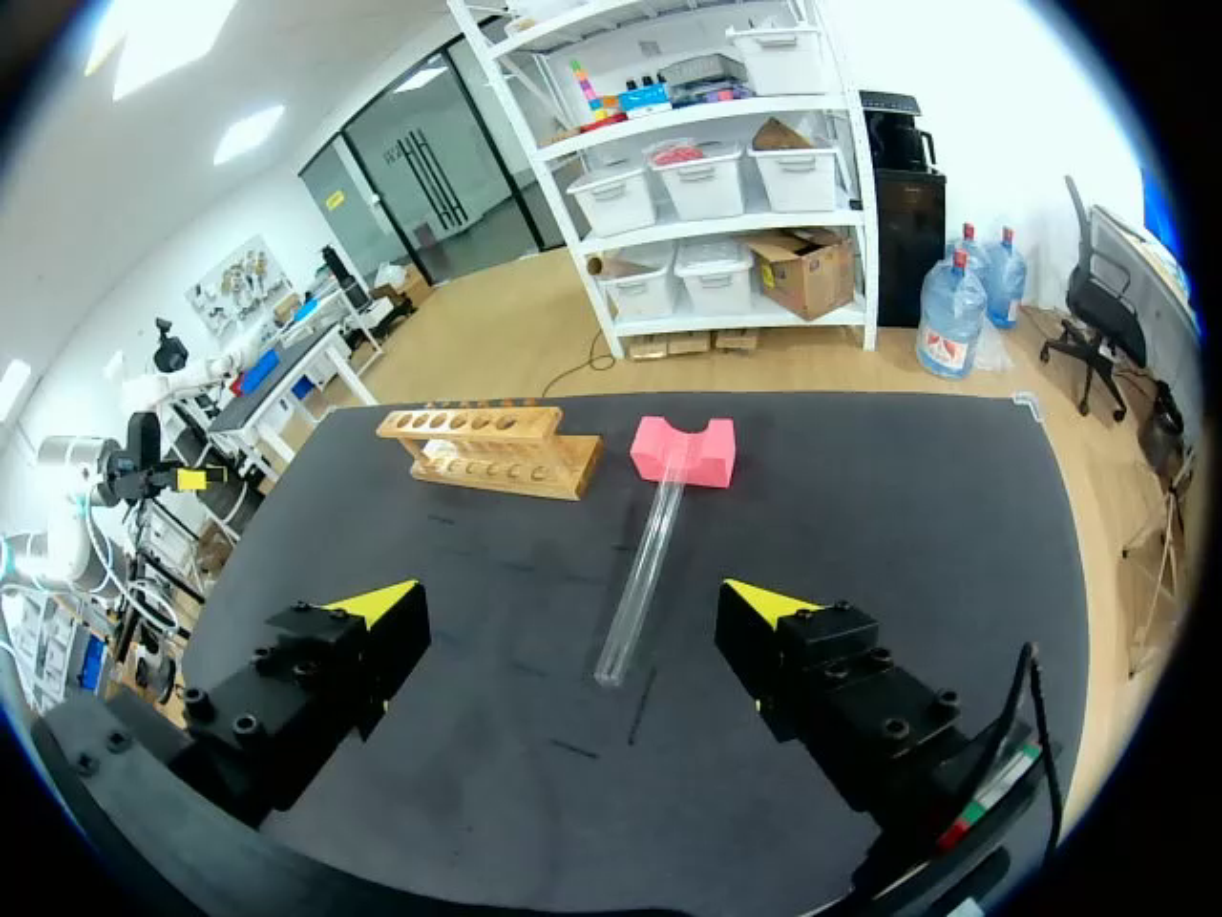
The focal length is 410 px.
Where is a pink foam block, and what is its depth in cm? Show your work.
Pixel: (707, 467)
Endpoints: (630, 450), (734, 453)
Size in the image = √((734 − 630)² + (453 − 450)²) = 104 px
Actual size ≈ 8.4 cm
Distance from the camera = focal length × actual size ÷ size in the image = 410 × 8.4 ÷ 104 = 33.1 cm
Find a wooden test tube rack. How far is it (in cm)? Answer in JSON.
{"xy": [472, 453], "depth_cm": 44.8}
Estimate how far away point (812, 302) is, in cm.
126.4
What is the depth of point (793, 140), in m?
0.98
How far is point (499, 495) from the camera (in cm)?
40.7
